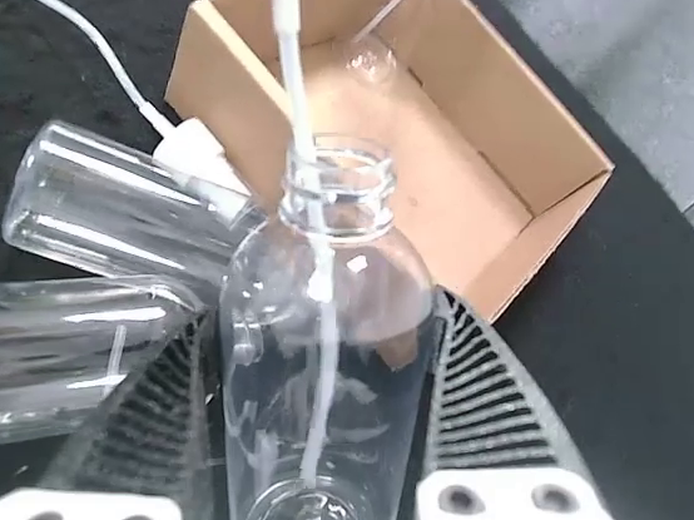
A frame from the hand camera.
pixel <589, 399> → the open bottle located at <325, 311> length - 217 mm.
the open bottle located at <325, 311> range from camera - 111 mm.
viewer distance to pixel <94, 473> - 84 mm.
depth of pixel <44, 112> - 215 mm.
